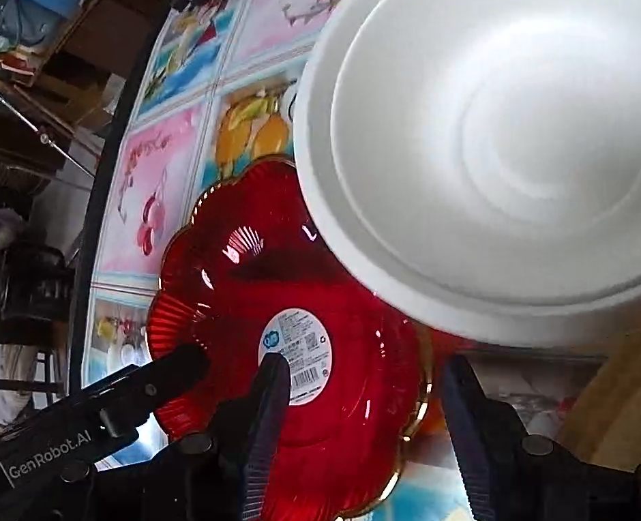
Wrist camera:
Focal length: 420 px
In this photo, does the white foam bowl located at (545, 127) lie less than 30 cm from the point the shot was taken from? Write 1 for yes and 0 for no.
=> 1
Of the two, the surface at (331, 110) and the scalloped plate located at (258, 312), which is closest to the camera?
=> surface at (331, 110)
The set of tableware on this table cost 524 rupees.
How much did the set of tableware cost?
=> 524 rupees
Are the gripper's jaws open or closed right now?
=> They're open
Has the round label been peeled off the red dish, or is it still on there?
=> The round label is still on the red dish.
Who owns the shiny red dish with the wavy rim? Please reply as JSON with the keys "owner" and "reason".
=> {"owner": null, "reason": "The photo can't show who owns the dish."}
